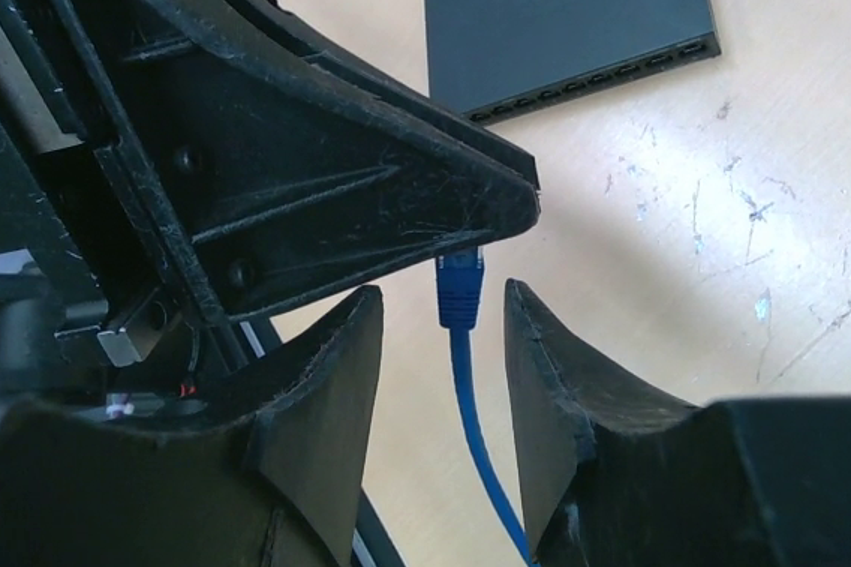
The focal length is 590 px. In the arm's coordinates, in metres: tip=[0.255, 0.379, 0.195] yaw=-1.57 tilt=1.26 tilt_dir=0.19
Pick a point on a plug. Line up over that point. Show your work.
Plug: pixel (460, 287)
Going straight down, the gripper lands at: (447, 298)
Offset right in the image ≈ 0.004 m
Offset up in the image ≈ 0.003 m
Image right, in the arm's axes = (cos(yaw), sin(yaw)) = (cos(-1.57), sin(-1.57)) = (0.001, -1.000)
Image up, in the arm's axes = (-sin(yaw), cos(yaw)) = (1.000, 0.001)
Move = offset right × image right + offset up × image up = 0.004 × (0.001, -1.000) + 0.003 × (1.000, 0.001) = (0.003, -0.004) m
Target = tip + move = (0.255, 0.379) + (0.003, -0.004) = (0.258, 0.375) m
Distance to move = √(0.003² + (-0.004)²) = 0.005 m
Lined up before the move (within 0.02 m)? 0.005 < 0.02, so yes
